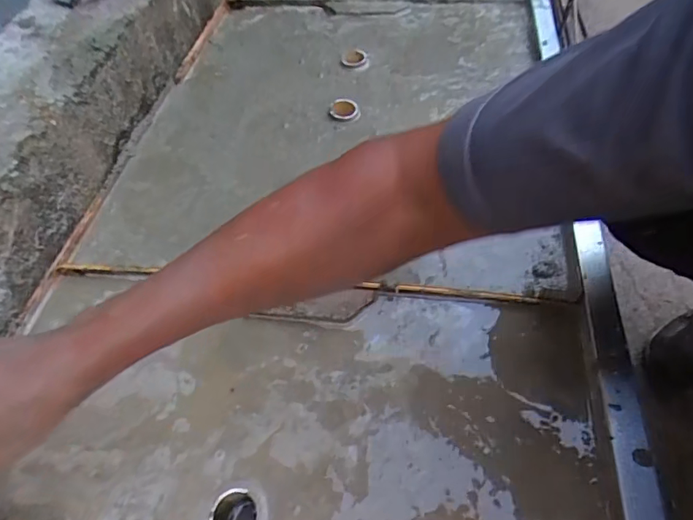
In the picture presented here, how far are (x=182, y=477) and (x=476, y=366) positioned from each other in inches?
11.28

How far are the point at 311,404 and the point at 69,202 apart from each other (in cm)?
38.9

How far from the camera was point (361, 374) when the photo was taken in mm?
452

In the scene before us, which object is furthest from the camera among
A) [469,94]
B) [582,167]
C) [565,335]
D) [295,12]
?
[295,12]

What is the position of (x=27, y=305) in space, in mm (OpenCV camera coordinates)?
(-351, 49, 513)

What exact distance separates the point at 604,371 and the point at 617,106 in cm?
28.9

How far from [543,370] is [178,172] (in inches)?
20.48

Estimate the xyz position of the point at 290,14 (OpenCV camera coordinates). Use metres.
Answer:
(-0.103, -0.455, 0.865)

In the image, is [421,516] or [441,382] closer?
[421,516]

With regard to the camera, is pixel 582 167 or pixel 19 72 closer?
pixel 582 167

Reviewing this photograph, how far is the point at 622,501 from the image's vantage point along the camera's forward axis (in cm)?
36.4

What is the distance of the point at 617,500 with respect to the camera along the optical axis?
0.368m

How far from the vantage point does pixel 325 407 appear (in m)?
0.436

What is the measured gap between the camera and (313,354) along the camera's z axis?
1.537ft

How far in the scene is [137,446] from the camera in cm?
42.8

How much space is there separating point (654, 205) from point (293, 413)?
33.3 cm

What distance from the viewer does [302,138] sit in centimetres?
67.2

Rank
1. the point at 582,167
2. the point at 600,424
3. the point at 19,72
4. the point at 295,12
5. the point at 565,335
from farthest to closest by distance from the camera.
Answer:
the point at 295,12 > the point at 19,72 > the point at 565,335 > the point at 600,424 > the point at 582,167

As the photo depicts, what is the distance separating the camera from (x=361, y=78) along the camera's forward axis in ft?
2.368

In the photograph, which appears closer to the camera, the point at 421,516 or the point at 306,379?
the point at 421,516

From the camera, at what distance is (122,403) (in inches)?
17.88

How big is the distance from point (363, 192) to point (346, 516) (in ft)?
0.870

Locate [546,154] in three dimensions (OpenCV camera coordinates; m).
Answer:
(0.099, -0.052, 0.230)
